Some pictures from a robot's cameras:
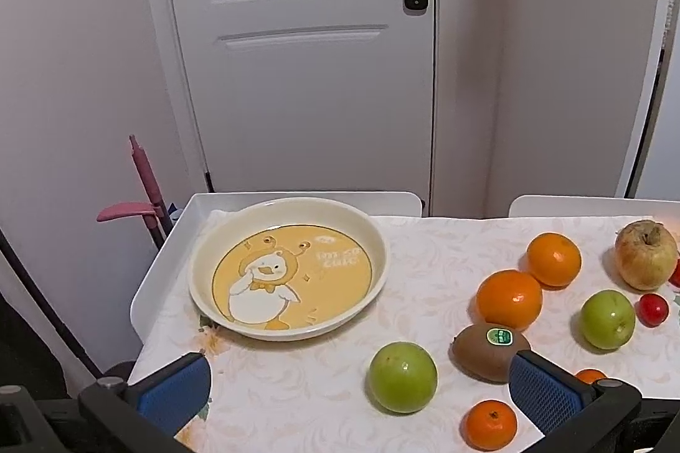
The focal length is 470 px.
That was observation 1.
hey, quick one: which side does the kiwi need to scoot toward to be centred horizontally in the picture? Left.
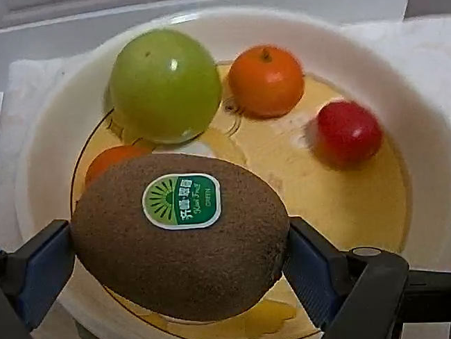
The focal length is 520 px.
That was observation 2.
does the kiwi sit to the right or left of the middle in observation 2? Left.
